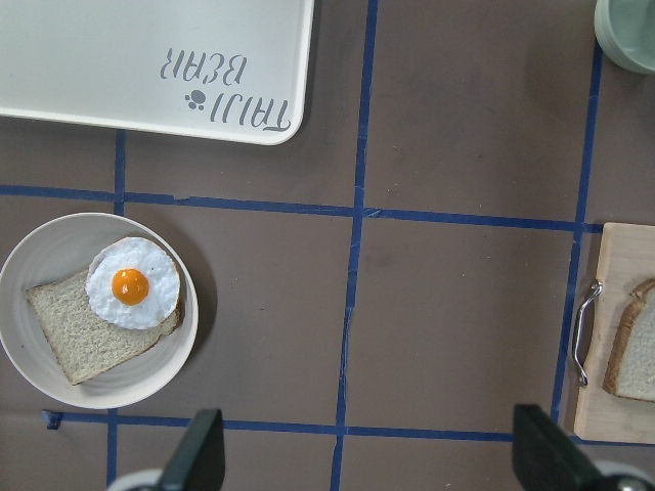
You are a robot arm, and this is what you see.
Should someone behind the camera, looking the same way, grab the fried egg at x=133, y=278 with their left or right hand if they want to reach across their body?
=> right
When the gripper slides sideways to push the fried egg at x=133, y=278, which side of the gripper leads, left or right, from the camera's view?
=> left
